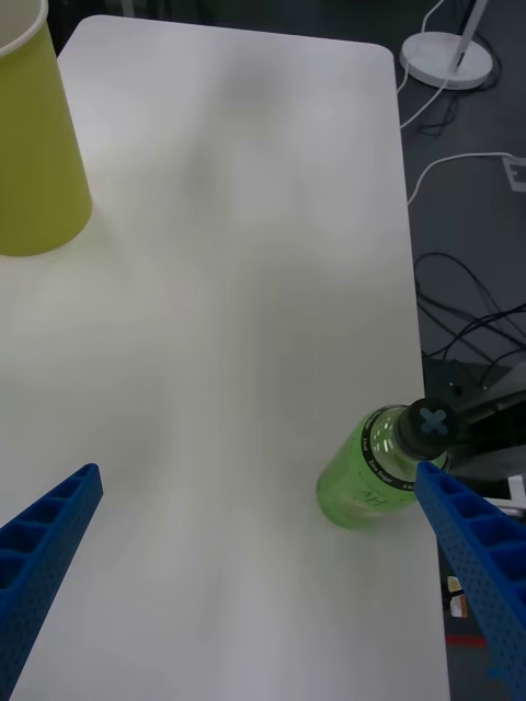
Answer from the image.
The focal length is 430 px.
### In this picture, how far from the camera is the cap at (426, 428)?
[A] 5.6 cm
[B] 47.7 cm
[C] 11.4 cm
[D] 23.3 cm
[D]

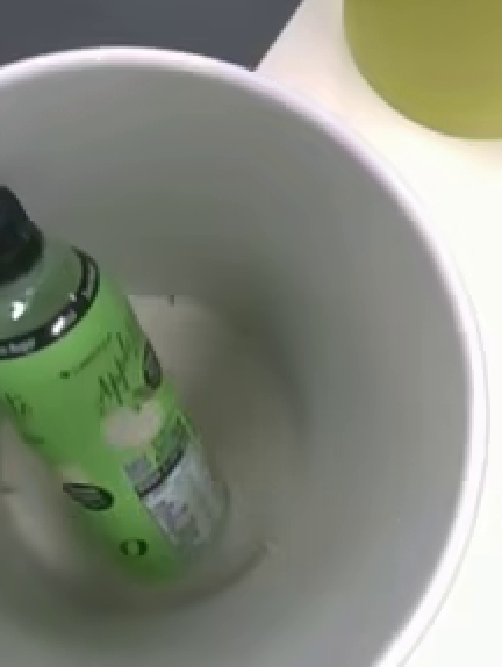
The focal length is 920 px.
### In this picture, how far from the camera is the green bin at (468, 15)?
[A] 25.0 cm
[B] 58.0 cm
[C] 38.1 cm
[C]

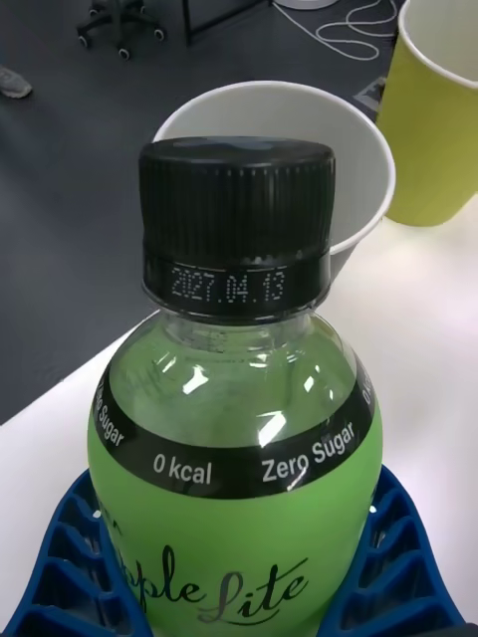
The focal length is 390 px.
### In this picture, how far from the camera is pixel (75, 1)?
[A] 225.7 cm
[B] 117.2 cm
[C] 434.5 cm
[A]

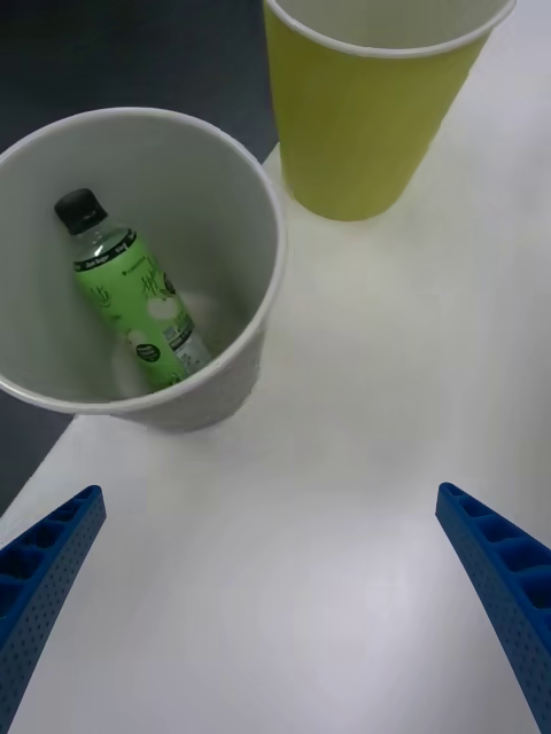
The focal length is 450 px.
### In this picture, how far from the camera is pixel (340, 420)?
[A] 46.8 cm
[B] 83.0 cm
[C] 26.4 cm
[A]

